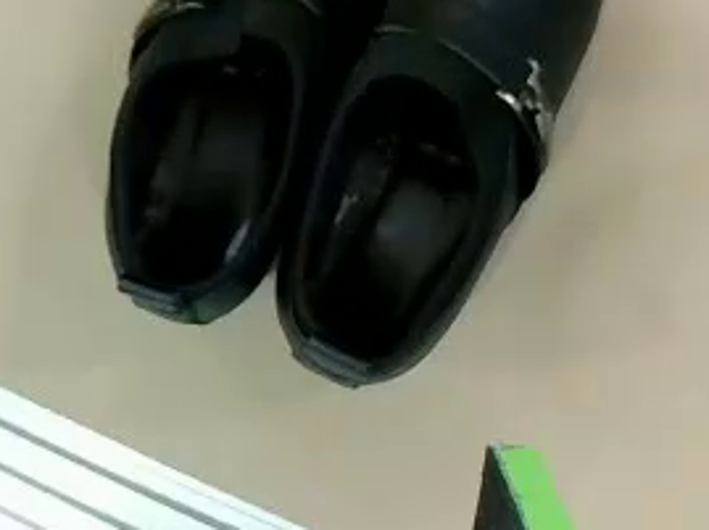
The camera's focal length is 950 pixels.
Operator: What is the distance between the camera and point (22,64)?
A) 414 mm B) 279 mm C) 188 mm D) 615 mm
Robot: A
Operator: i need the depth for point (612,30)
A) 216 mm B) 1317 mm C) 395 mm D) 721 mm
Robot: C
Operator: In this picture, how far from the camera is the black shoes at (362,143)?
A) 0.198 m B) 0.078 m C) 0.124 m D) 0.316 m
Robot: D
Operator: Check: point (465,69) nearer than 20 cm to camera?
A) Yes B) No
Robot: B
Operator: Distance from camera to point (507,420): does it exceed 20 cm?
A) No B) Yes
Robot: B
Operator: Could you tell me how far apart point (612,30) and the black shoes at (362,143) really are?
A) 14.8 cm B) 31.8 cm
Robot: A
